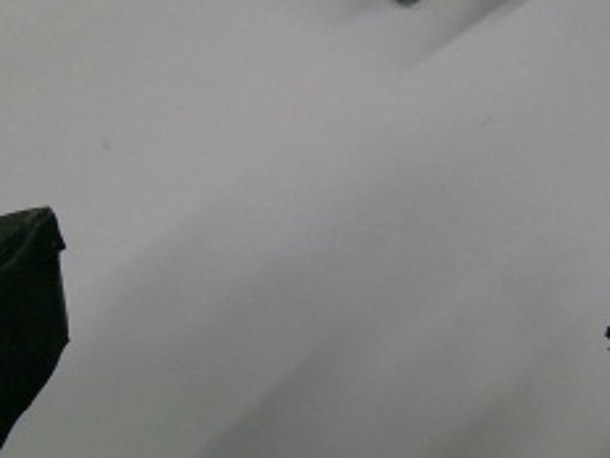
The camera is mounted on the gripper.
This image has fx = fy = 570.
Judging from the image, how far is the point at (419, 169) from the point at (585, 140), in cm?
Approx. 4.6 cm

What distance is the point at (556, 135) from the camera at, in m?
Approx. 0.158 m

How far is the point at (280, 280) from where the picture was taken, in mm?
Approx. 145 mm

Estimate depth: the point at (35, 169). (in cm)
Approx. 17.1 cm

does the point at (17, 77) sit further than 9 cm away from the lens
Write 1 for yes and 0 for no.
1

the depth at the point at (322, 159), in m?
Approx. 0.162 m

